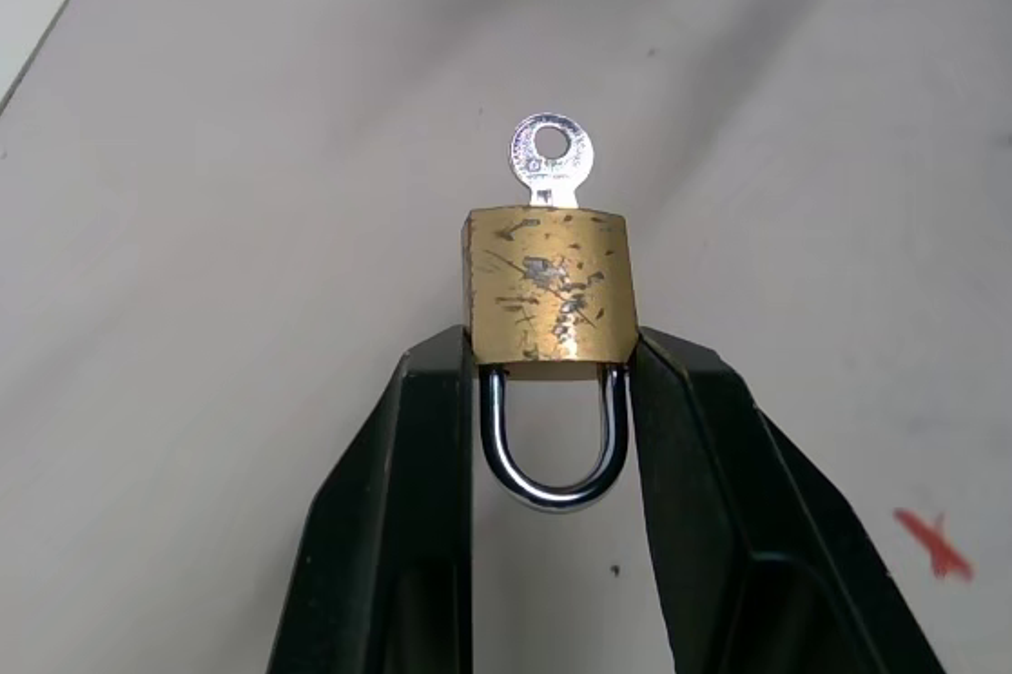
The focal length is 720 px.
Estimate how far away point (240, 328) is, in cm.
14.2
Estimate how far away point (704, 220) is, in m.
0.164
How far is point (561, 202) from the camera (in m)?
0.098
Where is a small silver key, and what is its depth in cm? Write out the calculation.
Position in the image: (552, 178)
Opposite edges: (510, 160), (592, 160)
Span in the image = 592 − 510 = 82 px
Physical span ≈ 1.1 cm
Distance = focal length × physical span ÷ span in the image = 720 × 1.1 ÷ 82 = 9.7 cm
